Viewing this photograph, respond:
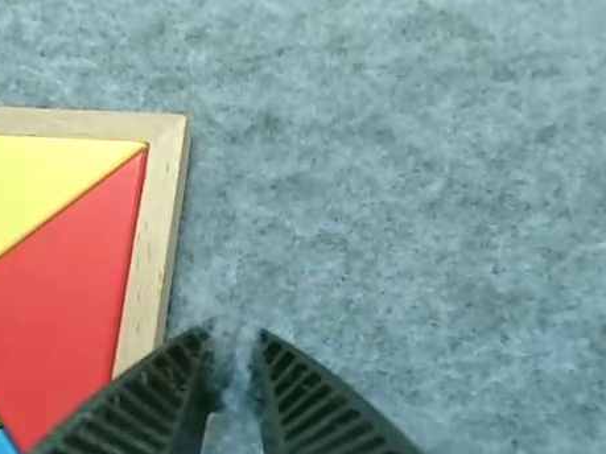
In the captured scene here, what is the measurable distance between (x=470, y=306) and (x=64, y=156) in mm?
117

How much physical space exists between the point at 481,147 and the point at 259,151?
0.064 m

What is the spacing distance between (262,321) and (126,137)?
6.4cm

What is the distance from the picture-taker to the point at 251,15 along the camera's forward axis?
0.616 feet

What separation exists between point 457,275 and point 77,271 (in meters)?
0.100

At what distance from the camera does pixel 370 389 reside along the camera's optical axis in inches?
5.98

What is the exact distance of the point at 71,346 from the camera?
146mm

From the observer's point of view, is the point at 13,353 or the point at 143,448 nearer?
the point at 143,448

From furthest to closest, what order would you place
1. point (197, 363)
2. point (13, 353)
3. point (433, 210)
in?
point (433, 210), point (13, 353), point (197, 363)

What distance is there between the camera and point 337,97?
178 millimetres

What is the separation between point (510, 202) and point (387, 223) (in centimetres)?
3.4

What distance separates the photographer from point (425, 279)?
0.528ft

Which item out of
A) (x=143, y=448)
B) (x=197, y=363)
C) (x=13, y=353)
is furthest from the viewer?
(x=13, y=353)

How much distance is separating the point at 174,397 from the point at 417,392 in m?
0.072

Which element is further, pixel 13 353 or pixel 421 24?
pixel 421 24

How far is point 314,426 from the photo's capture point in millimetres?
98

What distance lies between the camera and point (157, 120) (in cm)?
16.6

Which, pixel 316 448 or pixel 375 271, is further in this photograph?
pixel 375 271

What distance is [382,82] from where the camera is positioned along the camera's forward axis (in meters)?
0.180

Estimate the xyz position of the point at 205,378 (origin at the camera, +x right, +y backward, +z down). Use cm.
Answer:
(-1.9, -11.5, 2.9)

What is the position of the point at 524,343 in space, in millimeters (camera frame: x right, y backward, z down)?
(57, -156, 30)

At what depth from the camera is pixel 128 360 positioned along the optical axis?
0.145 meters

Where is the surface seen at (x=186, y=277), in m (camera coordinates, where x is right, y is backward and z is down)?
(-0.032, -0.160, 0.014)
